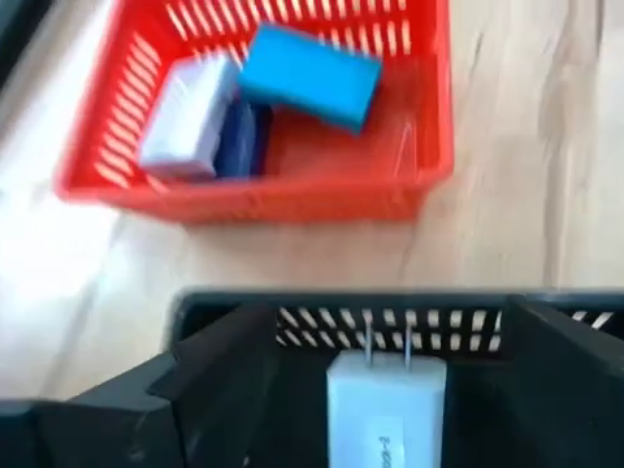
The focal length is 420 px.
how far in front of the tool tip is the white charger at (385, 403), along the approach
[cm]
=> 0.8
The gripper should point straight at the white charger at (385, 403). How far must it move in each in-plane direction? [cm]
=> left: 0.0; down: 3.8
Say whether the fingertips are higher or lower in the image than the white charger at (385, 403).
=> higher
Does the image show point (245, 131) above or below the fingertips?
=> above
